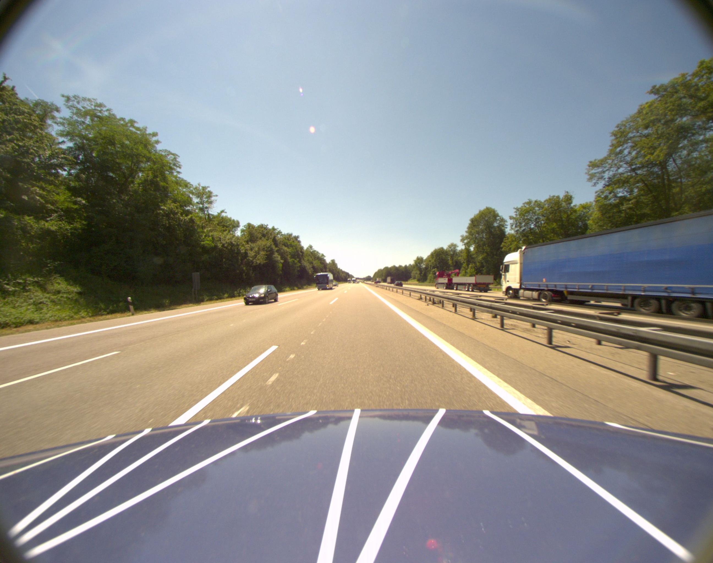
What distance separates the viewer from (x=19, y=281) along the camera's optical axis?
1311 centimetres

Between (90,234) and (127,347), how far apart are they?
18.0m

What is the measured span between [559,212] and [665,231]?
63356mm

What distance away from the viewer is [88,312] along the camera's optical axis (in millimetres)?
13921

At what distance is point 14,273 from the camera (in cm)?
1355

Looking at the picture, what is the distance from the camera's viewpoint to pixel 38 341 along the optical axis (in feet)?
27.6

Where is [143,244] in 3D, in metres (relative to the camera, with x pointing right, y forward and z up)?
(-18.07, 21.06, 3.33)

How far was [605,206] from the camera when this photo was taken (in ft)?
134

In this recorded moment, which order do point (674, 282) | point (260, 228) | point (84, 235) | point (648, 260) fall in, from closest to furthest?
point (674, 282)
point (648, 260)
point (84, 235)
point (260, 228)

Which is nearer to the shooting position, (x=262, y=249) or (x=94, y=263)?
(x=94, y=263)

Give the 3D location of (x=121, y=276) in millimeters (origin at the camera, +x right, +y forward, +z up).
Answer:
(-18439, 19571, 572)

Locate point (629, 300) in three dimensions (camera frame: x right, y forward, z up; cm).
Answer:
(1283, 1184, -74)

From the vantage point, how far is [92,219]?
18432 mm

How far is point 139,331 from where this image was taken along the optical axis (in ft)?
31.7

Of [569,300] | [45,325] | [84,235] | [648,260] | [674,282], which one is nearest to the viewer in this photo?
[674,282]

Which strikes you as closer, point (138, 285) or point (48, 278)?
point (48, 278)

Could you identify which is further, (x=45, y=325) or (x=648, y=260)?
(x=45, y=325)

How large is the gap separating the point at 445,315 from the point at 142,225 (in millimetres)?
23642

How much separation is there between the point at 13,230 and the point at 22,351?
12486 millimetres

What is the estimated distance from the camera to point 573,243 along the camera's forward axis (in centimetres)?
1428

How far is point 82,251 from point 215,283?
473 inches

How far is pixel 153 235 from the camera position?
21.0 metres

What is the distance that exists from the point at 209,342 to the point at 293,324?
10.4 ft
